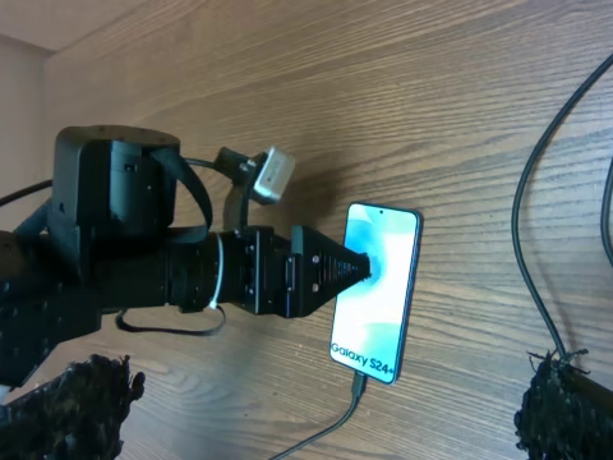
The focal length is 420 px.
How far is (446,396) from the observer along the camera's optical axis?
34.4cm

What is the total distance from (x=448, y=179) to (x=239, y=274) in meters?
0.187

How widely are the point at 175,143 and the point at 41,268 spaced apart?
107 millimetres

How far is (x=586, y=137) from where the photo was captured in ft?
0.907

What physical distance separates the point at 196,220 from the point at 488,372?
396 millimetres

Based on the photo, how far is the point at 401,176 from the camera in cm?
36.9

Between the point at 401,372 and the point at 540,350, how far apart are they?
0.398 feet

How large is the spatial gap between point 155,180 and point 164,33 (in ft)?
1.446

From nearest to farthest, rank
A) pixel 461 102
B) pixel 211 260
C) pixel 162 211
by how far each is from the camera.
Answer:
1. pixel 162 211
2. pixel 211 260
3. pixel 461 102

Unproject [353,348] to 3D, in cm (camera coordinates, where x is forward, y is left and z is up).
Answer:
(39.5, -4.5, -11.3)

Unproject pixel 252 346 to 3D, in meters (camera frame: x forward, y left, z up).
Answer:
(0.495, 0.063, -0.138)

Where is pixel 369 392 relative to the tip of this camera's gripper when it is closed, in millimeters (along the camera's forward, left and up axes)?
(298, -55, -121)

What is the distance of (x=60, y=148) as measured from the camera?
252 millimetres

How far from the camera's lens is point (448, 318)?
1.123ft

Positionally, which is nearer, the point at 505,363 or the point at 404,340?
the point at 505,363

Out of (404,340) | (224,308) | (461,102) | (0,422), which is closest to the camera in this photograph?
(0,422)

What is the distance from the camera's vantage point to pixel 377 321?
0.377 metres

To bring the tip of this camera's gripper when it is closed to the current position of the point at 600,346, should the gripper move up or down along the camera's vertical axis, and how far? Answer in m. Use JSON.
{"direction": "down", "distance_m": 0.047}

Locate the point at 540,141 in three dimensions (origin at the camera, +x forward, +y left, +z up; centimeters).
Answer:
(29.4, -17.3, 6.5)

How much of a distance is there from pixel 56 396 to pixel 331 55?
1.331 ft

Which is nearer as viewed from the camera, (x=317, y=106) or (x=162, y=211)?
(x=162, y=211)

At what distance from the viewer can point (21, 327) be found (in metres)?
0.234

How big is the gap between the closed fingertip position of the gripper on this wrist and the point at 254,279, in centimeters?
21.9

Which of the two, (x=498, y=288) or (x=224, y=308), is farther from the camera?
(x=224, y=308)

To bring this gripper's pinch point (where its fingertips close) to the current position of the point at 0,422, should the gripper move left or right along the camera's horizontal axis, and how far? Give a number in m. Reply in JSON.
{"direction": "left", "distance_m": 0.051}

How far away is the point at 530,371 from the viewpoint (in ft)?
0.991

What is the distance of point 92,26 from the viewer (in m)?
0.736
